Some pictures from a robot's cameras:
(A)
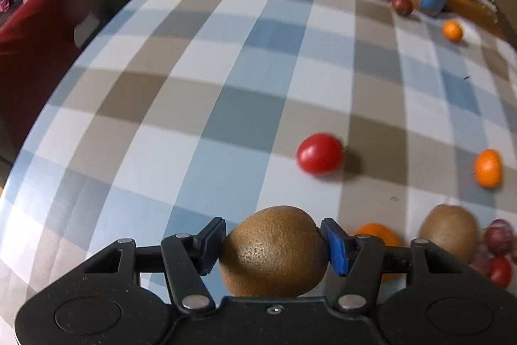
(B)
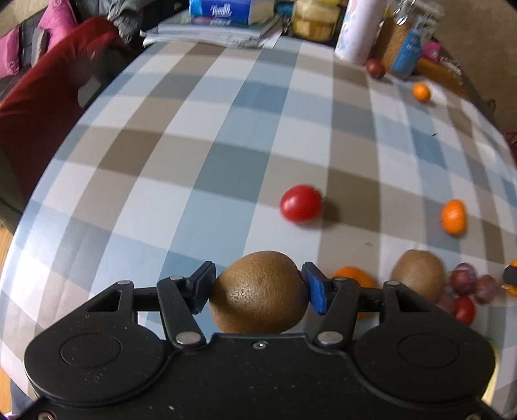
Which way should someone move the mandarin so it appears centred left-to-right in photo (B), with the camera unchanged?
Left.
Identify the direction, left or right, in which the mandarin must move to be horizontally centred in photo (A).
Left.
